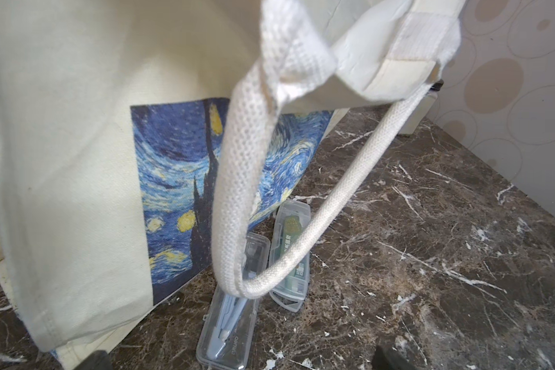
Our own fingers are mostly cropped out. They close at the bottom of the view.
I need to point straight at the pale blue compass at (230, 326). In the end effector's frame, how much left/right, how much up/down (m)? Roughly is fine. left: 0.01 meters, then down: 0.11 meters
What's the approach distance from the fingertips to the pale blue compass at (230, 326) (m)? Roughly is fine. approx. 0.11 meters
